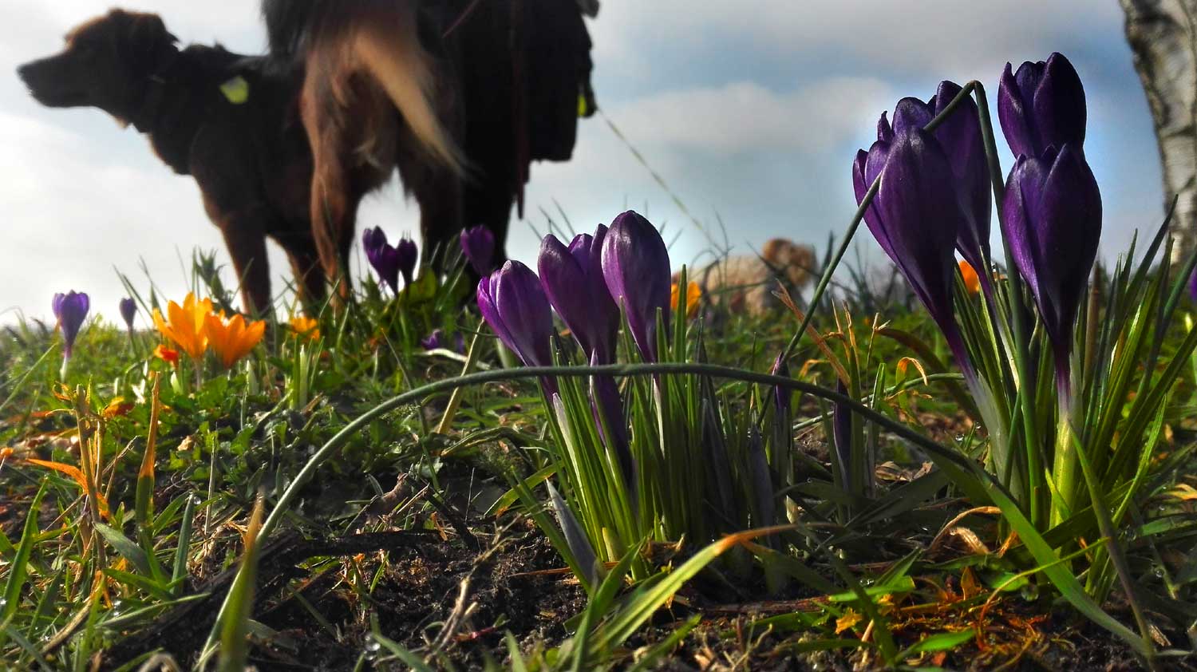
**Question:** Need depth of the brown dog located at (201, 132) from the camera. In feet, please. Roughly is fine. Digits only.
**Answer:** 8

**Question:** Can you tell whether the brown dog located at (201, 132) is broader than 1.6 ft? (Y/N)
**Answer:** N

